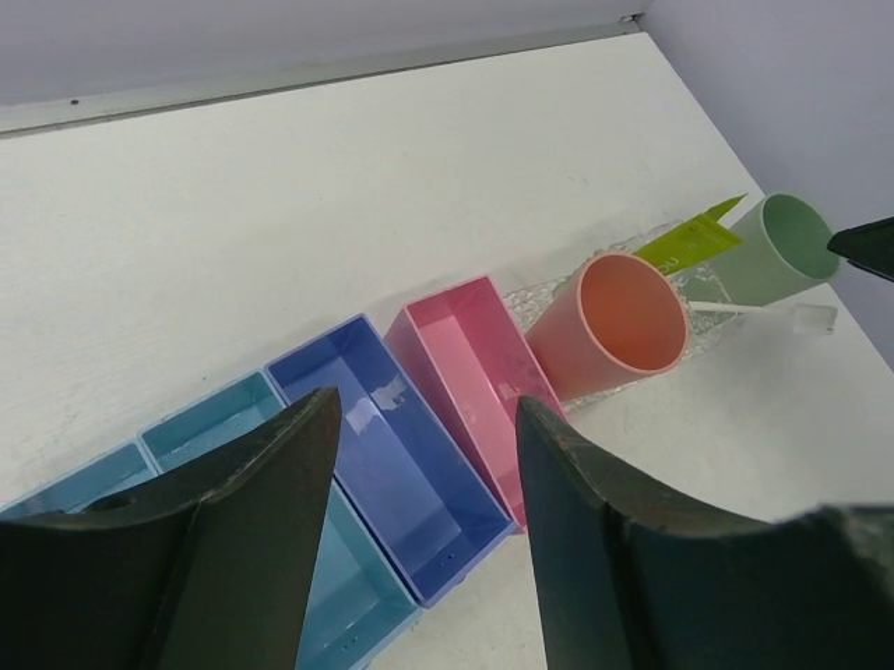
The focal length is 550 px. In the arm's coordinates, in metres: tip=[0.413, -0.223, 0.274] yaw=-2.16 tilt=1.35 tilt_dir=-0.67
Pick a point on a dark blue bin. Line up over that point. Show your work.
Dark blue bin: at (400, 461)
Spot straight below the gripper: (306, 521)
Offset right in the image ≈ 0.062 m
Offset up in the image ≈ 0.046 m
Image right, in the arm's axes = (cos(yaw), sin(yaw)) = (cos(-2.16), sin(-2.16)) = (-0.556, -0.831)
Image up, in the arm's axes = (-sin(yaw), cos(yaw)) = (0.831, -0.556)
Move = offset right · image right + offset up · image up = 0.062 · (-0.556, -0.831) + 0.046 · (0.831, -0.556) = (0.004, -0.077) m
New position = tip + move = (0.413, -0.223) + (0.004, -0.077) = (0.417, -0.300) m
Distance to move = √(0.004² + (-0.077)²) = 0.077 m
Lined up before moving (within 0.02 m)? 0.077 ≥ 0.02, so no
